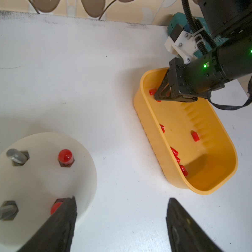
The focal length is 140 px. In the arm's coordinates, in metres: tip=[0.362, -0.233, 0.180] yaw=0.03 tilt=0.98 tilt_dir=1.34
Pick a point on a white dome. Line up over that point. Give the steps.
White dome: at (36, 174)
Spot straight below the gripper: (86, 201)
Gap right in the image ≈ -0.063 m
Gap up in the image ≈ 0.022 m
Image right, in the arm's axes = (cos(yaw), sin(yaw)) = (cos(0.03), sin(0.03)) = (1.000, 0.030)
Image up, in the arm's axes = (-sin(yaw), cos(yaw)) = (-0.030, 1.000)
Move = gap right * image right + gap up * image up = -0.063 * (1.000, 0.030) + 0.022 * (-0.030, 1.000) = (-0.064, 0.020) m
New position = tip + move = (0.362, -0.233) + (-0.064, 0.020) = (0.298, -0.213) m
Length of the move = sqrt((-0.064)^2 + 0.020^2) = 0.067 m
Already lined up (within 0.02 m)? 0.067 >= 0.02, so no
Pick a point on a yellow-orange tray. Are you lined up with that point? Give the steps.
Yellow-orange tray: at (204, 174)
Spot straight below the gripper: (86, 201)
Gap right in the image ≈ 0.250 m
Gap up in the image ≈ 0.050 m
Image right, in the arm's axes = (cos(yaw), sin(yaw)) = (cos(0.03), sin(0.03)) = (1.000, 0.030)
Image up, in the arm's axes = (-sin(yaw), cos(yaw)) = (-0.030, 1.000)
Move = gap right * image right + gap up * image up = 0.250 * (1.000, 0.030) + 0.050 * (-0.030, 1.000) = (0.248, 0.058) m
New position = tip + move = (0.362, -0.233) + (0.248, 0.058) = (0.610, -0.175) m
Length of the move = sqrt(0.248^2 + 0.058^2) = 0.255 m
Lined up (within 0.02 m)? 0.255 >= 0.02, so no
